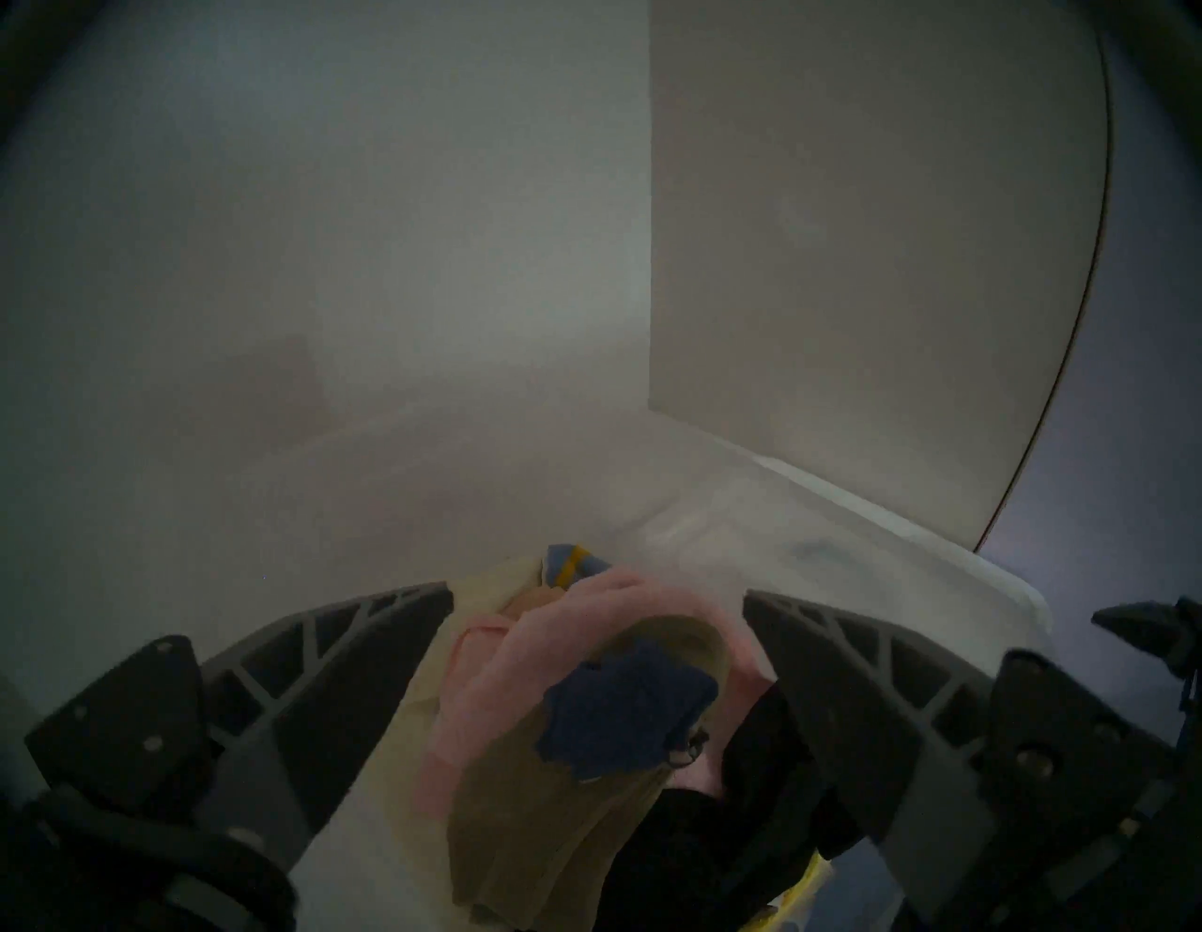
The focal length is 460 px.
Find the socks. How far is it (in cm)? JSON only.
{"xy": [627, 722], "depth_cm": 21.5}
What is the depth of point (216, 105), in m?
0.272
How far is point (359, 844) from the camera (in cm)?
28.2
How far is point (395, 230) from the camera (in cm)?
42.4
